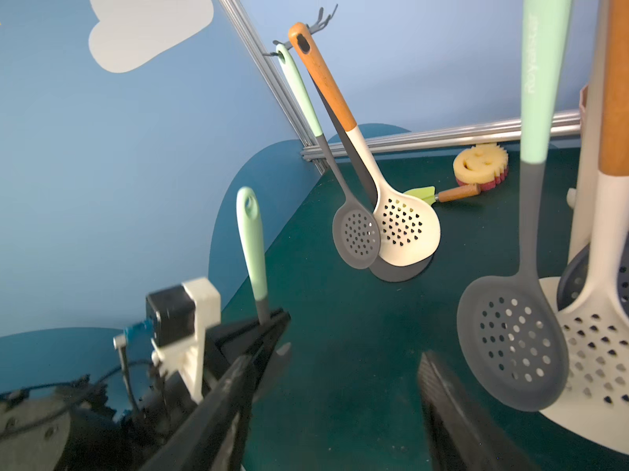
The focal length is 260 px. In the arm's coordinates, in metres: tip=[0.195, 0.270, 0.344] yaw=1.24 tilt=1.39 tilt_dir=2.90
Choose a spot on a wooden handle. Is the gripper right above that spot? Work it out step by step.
Wooden handle: at (299, 35)
Where the gripper would land: below the image
Gap right in the image ≈ -0.001 m
Gap up in the image ≈ 0.295 m
Image right, in the arm's axes = (cos(yaw), sin(yaw)) = (cos(1.24), sin(1.24)) = (0.325, 0.946)
Image up, in the arm's axes = (-sin(yaw), cos(yaw)) = (-0.946, 0.325)
Move = gap right × image right + gap up × image up = -0.001 × (0.325, 0.946) + 0.295 × (-0.946, 0.325) = (-0.279, 0.095) m
Target = tip + move = (0.195, 0.270) + (-0.279, 0.095) = (-0.084, 0.365) m
Distance to move = √((-0.279)² + 0.095²) = 0.295 m
Lined up (within 0.02 m)? 0.295 ≥ 0.02, so no
